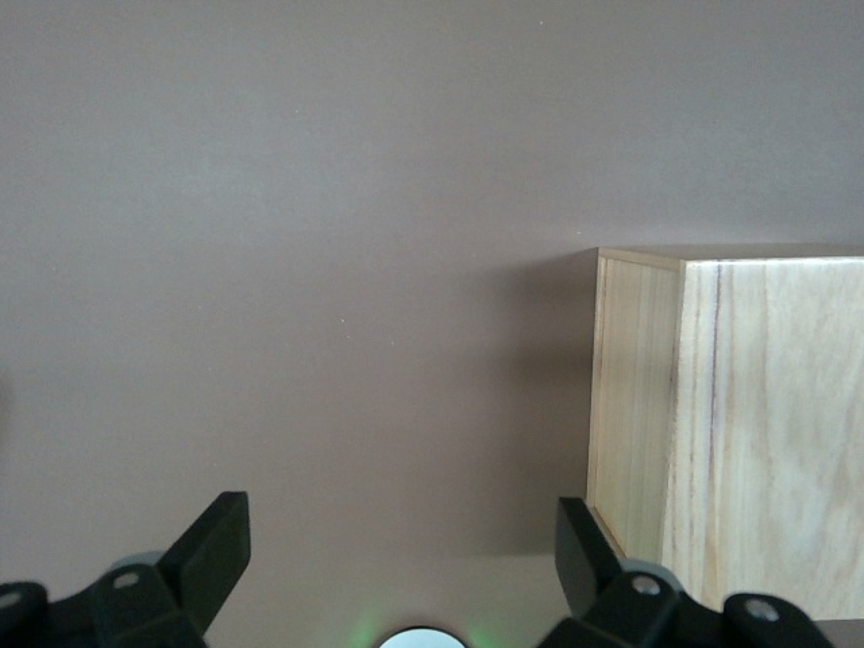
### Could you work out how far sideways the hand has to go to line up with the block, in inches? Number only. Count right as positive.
+10.4

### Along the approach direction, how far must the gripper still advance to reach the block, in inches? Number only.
11.2

